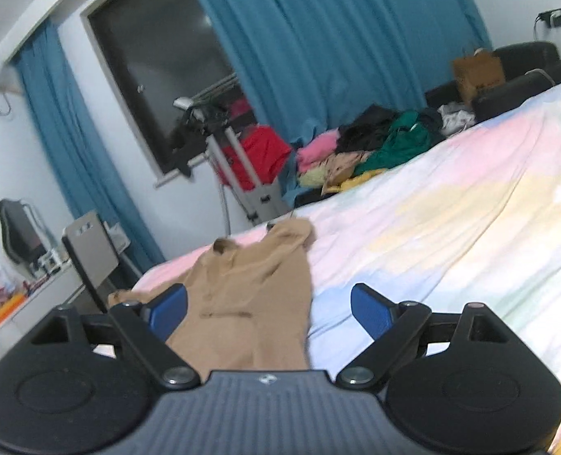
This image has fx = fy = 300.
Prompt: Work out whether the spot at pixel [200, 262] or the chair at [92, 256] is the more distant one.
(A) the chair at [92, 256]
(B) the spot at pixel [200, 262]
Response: (A)

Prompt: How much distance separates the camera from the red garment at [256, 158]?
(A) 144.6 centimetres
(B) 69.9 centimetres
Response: (A)

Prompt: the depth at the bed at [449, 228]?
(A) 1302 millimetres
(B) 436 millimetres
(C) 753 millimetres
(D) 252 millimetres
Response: (B)

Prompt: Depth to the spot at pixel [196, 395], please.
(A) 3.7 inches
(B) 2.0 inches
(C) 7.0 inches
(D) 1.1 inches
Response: (B)

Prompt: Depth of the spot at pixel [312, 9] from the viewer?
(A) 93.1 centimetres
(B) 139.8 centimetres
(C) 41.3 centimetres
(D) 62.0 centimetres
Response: (B)

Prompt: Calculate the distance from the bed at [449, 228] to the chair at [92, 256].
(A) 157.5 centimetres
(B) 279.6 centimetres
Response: (A)

